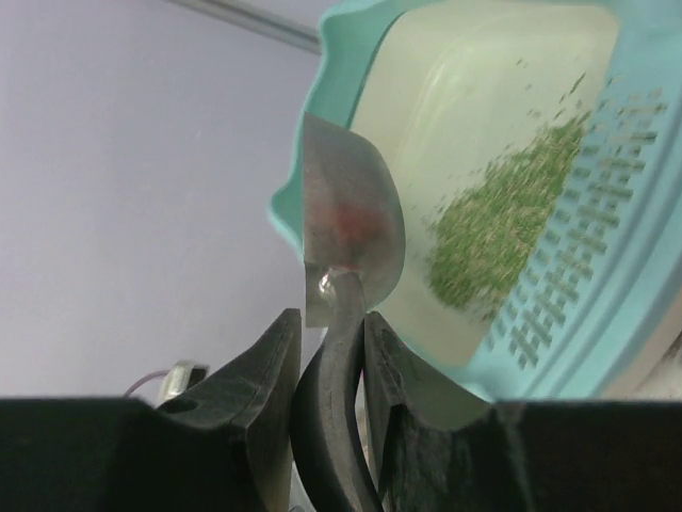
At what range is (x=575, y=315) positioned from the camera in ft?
0.807

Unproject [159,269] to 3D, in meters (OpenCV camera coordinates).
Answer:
(-0.300, 0.022, 0.754)

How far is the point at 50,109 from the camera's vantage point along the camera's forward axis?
647mm

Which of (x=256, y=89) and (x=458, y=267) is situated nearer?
(x=458, y=267)

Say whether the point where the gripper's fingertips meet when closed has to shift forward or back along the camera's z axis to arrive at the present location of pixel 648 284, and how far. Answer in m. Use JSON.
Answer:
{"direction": "forward", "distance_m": 0.079}

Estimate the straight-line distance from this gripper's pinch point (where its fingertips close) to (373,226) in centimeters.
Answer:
4.0

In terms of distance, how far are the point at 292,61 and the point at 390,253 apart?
654 millimetres

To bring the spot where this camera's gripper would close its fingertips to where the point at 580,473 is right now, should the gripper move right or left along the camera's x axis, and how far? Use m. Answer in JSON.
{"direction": "right", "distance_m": 0.019}

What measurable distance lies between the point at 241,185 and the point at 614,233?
61.8 centimetres

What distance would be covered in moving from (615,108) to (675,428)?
0.880ft

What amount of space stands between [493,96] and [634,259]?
0.328 metres

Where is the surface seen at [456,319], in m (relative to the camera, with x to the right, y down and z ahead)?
(0.124, 0.068, 0.496)

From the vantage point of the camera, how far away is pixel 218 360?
0.830 meters

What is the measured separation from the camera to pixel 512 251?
1.424 ft

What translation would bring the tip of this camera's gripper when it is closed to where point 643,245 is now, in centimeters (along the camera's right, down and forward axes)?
(15.1, -2.5, 7.7)

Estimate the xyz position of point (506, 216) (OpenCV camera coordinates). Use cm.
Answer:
(15.9, -3.8, 44.6)

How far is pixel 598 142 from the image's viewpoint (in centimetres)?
25.9

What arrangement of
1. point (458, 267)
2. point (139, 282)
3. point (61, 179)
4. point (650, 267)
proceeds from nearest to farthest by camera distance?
1. point (650, 267)
2. point (458, 267)
3. point (61, 179)
4. point (139, 282)

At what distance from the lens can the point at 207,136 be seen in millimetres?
727

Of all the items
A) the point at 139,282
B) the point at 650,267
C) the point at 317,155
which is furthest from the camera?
the point at 139,282

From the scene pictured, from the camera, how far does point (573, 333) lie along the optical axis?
0.249 metres

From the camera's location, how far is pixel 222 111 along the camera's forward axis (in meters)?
0.725

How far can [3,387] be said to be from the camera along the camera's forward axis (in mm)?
720

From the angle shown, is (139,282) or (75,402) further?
(139,282)

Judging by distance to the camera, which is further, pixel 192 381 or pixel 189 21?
pixel 189 21

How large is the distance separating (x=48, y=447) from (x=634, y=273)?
0.259 metres

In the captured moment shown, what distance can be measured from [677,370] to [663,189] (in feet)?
0.463
